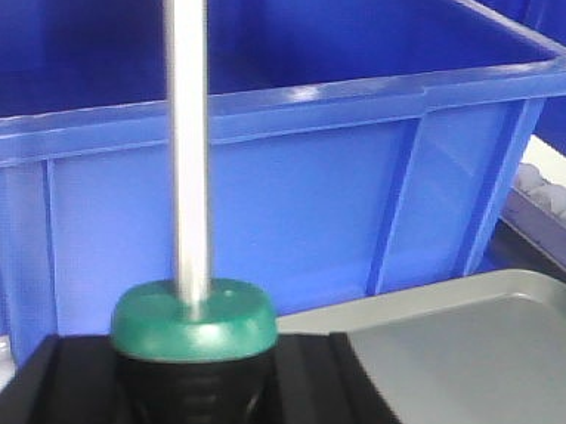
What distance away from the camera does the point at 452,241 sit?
0.491m

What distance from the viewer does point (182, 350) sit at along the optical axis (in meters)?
0.099

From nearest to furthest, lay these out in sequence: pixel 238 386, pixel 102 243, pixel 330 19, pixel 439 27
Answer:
pixel 238 386, pixel 102 243, pixel 439 27, pixel 330 19

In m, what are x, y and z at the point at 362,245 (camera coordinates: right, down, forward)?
(0.049, 0.021, 0.458)

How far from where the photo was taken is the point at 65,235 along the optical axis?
0.358 m

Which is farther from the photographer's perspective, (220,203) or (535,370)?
(535,370)

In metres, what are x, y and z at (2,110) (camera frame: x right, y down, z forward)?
(-0.271, -0.099, 0.679)

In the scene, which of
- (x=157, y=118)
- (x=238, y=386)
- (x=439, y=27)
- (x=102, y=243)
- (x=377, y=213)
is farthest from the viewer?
(x=439, y=27)

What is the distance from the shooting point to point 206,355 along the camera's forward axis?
0.100 metres

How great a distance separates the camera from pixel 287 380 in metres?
0.101

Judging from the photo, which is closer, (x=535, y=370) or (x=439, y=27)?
(x=535, y=370)

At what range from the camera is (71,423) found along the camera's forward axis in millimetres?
90

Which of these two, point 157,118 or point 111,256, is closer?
point 157,118

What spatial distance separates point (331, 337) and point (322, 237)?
0.324m

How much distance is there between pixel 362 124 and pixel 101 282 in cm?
16.4

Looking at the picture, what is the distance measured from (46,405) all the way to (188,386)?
19 millimetres

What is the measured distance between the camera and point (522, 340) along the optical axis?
477 mm

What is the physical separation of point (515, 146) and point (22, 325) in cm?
30.8

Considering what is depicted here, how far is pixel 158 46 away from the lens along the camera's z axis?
804 millimetres

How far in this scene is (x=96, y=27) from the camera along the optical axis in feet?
2.500

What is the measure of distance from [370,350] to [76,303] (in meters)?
0.182

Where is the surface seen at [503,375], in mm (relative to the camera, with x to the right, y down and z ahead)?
(128, 96, 451)
